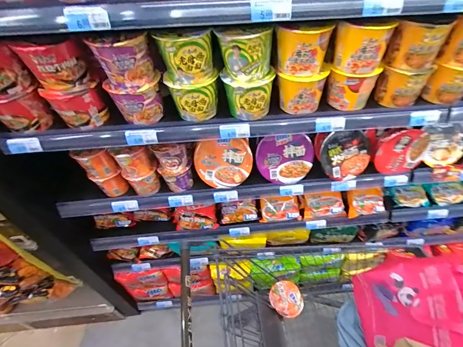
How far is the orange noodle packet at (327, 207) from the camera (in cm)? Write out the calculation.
Edge pixels: (303, 207), (343, 203)
Real size ≈ 16.0 cm
Apparent size = sqrt((343 - 303)^2 + (207 - 203)^2) = 40 px
Focal length ≈ 270 px
Depth = focal length * real size / apparent size = 270 * 16.0 / 40 = 108.0 cm
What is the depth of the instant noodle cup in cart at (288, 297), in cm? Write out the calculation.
Edge pixels: (286, 280), (286, 318)
Real size ≈ 14.1 cm
Apparent size = 318 - 280 = 38 px
Depth = focal length * real size / apparent size = 270 * 14.1 / 38 = 100.2 cm
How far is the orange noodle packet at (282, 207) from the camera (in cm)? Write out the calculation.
Edge pixels: (260, 210), (299, 207)
Real size ≈ 15.4 cm
Apparent size = sqrt((299 - 260)^2 + (210 - 207)^2) = 39 px
Depth = focal length * real size / apparent size = 270 * 15.4 / 39 = 106.6 cm
